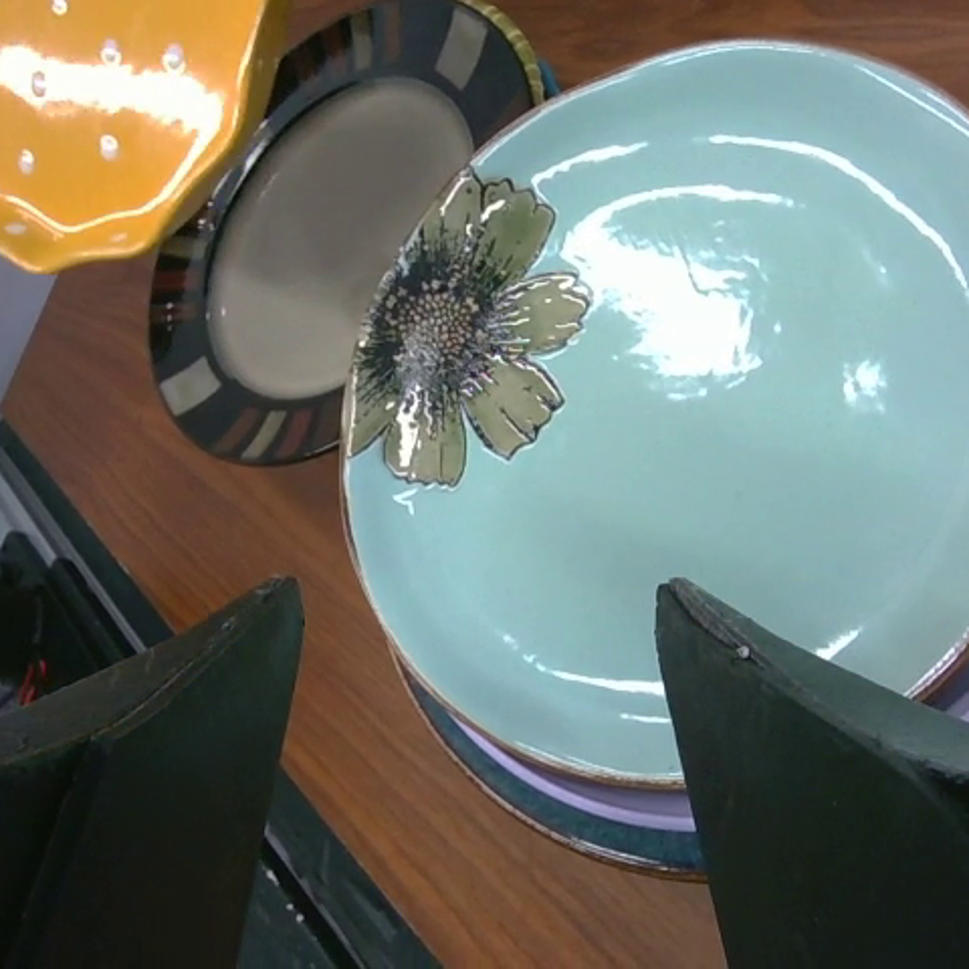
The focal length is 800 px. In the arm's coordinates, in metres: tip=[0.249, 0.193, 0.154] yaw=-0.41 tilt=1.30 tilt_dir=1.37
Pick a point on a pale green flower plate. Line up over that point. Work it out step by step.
Pale green flower plate: pixel (733, 328)
Where the gripper would land: (650, 645)
Error right in the picture ≈ 0.033 m
Error up in the picture ≈ 0.080 m
Picture right, in the arm's axes = (cos(yaw), sin(yaw)) = (cos(-0.41), sin(-0.41)) = (0.917, -0.399)
Picture up, in the arm's axes = (-sin(yaw), cos(yaw)) = (0.399, 0.917)
Move = error right × picture right + error up × picture up = 0.033 × (0.917, -0.399) + 0.080 × (0.399, 0.917) = (0.062, 0.060) m
Goal = tip + move = (0.249, 0.193) + (0.062, 0.060) = (0.311, 0.253) m
Distance to move = √(0.062² + 0.060²) = 0.086 m
Lined up before the move (within 0.02 m)? 0.086 ≥ 0.02, so no
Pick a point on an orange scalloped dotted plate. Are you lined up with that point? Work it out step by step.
Orange scalloped dotted plate: pixel (55, 130)
Where the gripper would land: (650, 645)
Error right in the picture ≈ -0.158 m
Error up in the picture ≈ 0.181 m
Picture right, in the arm's axes = (cos(yaw), sin(yaw)) = (cos(-0.41), sin(-0.41)) = (0.917, -0.399)
Picture up, in the arm's axes = (-sin(yaw), cos(yaw)) = (0.399, 0.917)
Move = error right × picture right + error up × picture up = -0.158 × (0.917, -0.399) + 0.181 × (0.399, 0.917) = (-0.073, 0.229) m
Goal = tip + move = (0.249, 0.193) + (-0.073, 0.229) = (0.176, 0.422) m
Distance to move = √((-0.073)² + 0.229²) = 0.240 m
Lined up (within 0.02 m)? 0.240 ≥ 0.02, so no
